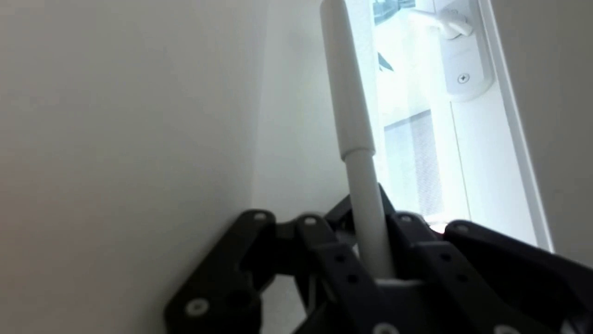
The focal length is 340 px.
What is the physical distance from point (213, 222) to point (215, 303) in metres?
0.04

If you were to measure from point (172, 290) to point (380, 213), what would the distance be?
3.09 inches

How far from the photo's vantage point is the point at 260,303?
8.9 centimetres

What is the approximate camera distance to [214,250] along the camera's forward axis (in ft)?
0.35

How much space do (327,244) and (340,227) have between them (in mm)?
27

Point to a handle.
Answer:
[447, 21]

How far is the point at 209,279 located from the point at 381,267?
4.7 centimetres

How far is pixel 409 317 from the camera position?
0.259ft

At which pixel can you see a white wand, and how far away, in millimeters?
[350, 93], 162 millimeters

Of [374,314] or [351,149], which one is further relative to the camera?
[351,149]

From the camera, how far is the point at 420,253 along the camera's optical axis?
100mm

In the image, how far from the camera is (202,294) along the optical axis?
88 millimetres

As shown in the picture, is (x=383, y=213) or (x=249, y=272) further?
(x=383, y=213)

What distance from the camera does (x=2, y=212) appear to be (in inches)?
2.69

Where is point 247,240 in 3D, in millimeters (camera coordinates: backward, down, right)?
(-112, 24, -17)

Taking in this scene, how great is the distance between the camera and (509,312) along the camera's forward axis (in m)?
0.07

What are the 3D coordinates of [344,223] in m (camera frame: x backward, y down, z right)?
(-0.135, 0.022, 0.018)

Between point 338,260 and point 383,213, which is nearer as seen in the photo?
point 338,260

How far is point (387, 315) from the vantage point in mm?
74
